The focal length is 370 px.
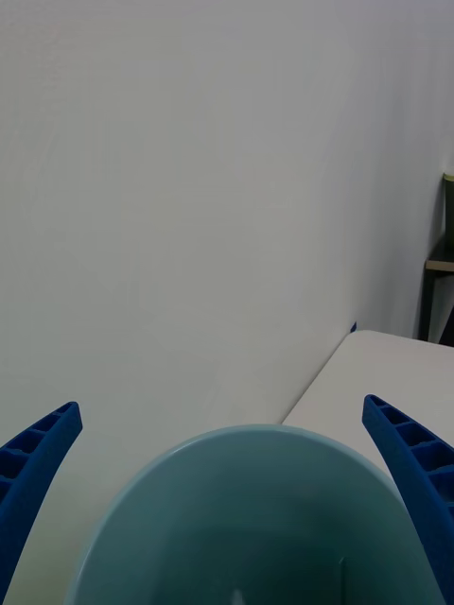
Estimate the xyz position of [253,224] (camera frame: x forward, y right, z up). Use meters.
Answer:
(0.394, 0.030, 0.085)

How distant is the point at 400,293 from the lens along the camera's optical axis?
39.20 inches

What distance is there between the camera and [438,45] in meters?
0.856

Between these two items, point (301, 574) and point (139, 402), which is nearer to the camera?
point (301, 574)

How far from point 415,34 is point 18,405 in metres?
0.902

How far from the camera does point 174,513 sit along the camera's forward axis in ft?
0.777

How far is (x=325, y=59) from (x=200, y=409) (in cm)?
44.1

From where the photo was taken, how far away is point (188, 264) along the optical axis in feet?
1.072

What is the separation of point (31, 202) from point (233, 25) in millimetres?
237

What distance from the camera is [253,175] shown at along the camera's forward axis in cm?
37.7

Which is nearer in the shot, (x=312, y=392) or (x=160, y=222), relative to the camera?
(x=160, y=222)

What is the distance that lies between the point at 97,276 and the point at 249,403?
273mm

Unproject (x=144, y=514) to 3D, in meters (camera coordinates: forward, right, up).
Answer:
(0.218, -0.048, -0.124)

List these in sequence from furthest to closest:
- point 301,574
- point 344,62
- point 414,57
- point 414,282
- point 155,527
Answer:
1. point 414,282
2. point 414,57
3. point 344,62
4. point 301,574
5. point 155,527

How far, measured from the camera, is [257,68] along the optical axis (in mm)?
351

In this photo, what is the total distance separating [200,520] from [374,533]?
11.2 cm

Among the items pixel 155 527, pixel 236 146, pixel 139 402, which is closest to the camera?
pixel 155 527

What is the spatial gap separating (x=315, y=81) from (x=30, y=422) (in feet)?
1.514

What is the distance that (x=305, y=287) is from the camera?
526mm

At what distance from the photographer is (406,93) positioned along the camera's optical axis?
73.2 centimetres

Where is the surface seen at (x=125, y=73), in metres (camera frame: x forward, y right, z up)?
(0.244, -0.066, 0.153)

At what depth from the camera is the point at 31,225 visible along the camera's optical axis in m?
0.216

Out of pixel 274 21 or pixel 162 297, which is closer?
pixel 162 297
